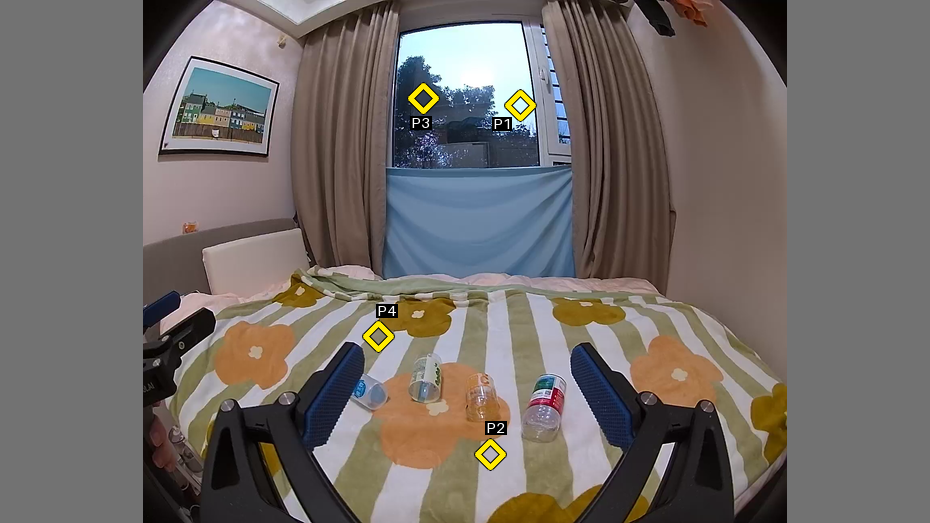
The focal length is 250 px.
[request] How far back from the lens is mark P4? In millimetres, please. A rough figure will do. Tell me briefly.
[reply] It's about 672 mm away.
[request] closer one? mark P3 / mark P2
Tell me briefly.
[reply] Mark P2.
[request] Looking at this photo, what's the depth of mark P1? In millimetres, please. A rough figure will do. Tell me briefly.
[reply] 1134 mm from the camera.
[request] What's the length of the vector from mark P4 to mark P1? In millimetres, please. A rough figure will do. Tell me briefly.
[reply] That's roughly 1346 mm.
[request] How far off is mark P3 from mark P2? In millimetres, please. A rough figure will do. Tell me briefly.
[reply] I'd say 1573 mm.
